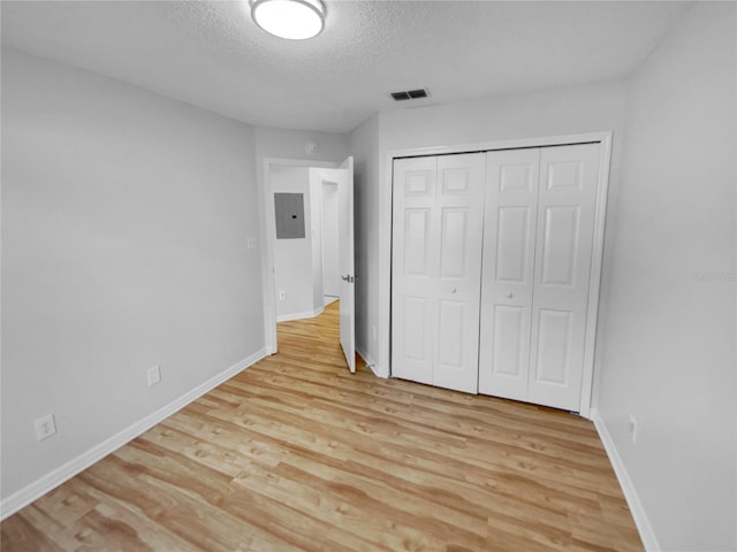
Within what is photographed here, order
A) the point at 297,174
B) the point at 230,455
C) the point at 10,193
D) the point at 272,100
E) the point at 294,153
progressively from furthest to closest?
the point at 297,174 → the point at 294,153 → the point at 272,100 → the point at 230,455 → the point at 10,193

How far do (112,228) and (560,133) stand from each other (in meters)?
2.95

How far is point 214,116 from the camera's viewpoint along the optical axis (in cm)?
275

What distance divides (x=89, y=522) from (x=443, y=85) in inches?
122

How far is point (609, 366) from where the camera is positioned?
2.15m

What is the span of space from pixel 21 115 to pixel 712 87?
3032 mm

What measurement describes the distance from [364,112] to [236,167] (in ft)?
4.11

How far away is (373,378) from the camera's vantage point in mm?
3020

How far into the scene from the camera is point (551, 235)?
2.32 meters

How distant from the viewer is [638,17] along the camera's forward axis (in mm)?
1456

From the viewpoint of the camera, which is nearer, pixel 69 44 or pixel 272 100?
pixel 69 44

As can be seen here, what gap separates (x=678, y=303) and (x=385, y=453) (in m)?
1.68

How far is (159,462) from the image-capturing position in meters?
1.98

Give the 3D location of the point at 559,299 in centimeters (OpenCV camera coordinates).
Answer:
(136, 17, 236)

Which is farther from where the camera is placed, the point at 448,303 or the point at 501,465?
the point at 448,303

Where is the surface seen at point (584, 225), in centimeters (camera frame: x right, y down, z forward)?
(146, -34, 224)

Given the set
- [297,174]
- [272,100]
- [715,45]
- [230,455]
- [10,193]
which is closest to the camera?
[715,45]

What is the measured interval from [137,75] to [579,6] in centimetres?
237

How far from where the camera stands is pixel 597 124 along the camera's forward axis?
2.14 metres

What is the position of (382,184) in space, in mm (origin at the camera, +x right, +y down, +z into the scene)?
(119, -757, 2742)

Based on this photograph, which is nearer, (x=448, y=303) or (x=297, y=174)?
(x=448, y=303)

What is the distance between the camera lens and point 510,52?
175 centimetres

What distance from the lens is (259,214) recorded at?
3316mm
